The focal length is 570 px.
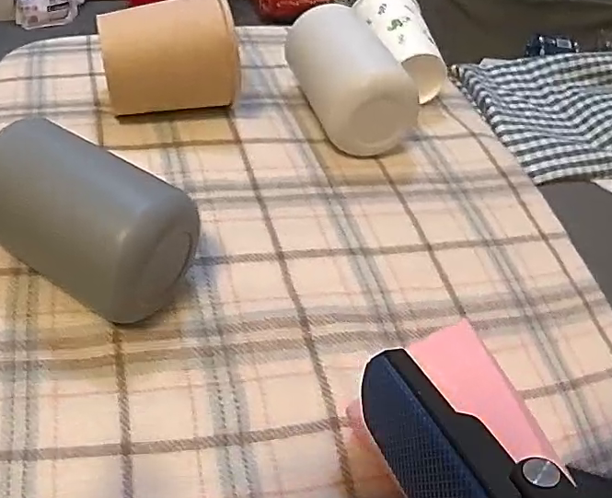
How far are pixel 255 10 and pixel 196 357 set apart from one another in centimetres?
164.0

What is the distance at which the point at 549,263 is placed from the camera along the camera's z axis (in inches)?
13.92

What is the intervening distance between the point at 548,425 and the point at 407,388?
0.22 meters

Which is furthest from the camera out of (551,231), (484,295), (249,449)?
(551,231)

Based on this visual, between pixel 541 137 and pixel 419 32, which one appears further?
pixel 541 137

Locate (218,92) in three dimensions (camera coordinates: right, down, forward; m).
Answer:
(-0.057, -0.106, 0.372)

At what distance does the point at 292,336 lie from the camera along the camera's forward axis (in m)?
0.28

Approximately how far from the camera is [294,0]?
1.61 m

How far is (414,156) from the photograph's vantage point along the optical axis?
0.41 meters

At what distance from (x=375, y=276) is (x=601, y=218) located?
58.2 centimetres

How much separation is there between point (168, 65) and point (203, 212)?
101 millimetres

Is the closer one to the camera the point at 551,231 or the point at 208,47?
the point at 208,47

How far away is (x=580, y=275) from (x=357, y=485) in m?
0.21

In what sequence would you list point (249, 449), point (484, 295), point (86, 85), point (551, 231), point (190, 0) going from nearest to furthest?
point (249, 449)
point (484, 295)
point (190, 0)
point (551, 231)
point (86, 85)

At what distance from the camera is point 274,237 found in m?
0.33

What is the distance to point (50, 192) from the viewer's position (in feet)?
0.77

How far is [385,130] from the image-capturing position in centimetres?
37.7

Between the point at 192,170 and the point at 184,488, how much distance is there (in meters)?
0.20

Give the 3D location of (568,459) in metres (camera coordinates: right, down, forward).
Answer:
(0.144, 0.108, 0.260)

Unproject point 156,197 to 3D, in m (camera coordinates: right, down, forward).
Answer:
(-0.066, -0.023, 0.244)

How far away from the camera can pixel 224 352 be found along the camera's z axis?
0.882 feet

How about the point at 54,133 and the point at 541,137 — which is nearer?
the point at 54,133

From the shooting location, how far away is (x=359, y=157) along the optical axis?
0.39 meters
